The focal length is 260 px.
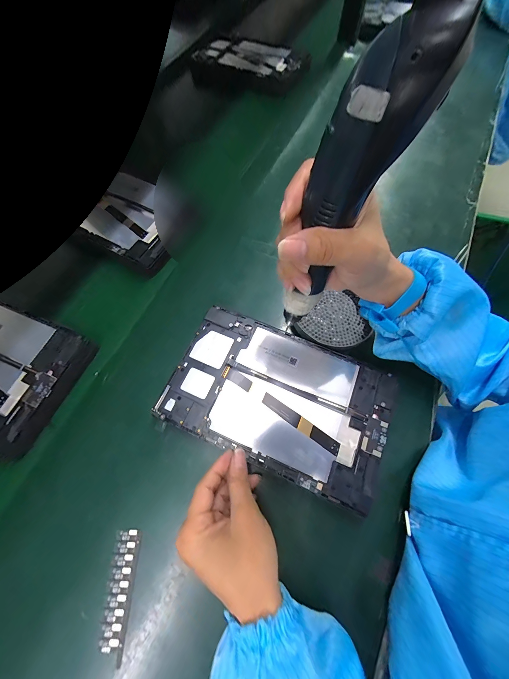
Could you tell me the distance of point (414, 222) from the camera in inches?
16.95

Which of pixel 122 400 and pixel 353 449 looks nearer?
pixel 353 449

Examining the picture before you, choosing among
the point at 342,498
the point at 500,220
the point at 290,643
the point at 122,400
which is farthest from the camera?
the point at 500,220

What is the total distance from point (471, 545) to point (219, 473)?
0.643ft

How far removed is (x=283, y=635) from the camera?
17.4 centimetres

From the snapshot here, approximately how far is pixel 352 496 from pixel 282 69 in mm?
786

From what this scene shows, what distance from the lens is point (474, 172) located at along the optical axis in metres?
0.448

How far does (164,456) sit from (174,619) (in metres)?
0.139

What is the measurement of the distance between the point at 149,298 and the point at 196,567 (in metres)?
0.307

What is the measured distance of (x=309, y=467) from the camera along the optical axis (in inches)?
10.50

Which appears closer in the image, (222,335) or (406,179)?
(222,335)

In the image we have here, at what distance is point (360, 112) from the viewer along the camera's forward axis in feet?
0.394

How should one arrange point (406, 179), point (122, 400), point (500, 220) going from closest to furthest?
1. point (122, 400)
2. point (406, 179)
3. point (500, 220)

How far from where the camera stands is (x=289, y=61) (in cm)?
55.0

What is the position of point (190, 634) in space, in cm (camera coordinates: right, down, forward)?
(-5.8, 26.5, 23.3)

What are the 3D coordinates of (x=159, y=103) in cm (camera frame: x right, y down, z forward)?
(-32.5, -80.5, 88.7)

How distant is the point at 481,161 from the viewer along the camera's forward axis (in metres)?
0.456

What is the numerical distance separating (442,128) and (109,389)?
729mm

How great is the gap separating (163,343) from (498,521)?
14.19 inches

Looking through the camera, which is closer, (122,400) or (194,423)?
(194,423)

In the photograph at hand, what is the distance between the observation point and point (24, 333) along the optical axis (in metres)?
0.332

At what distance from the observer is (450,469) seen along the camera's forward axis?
0.265m

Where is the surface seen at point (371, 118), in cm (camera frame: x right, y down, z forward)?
(5.4, -10.2, 12.0)
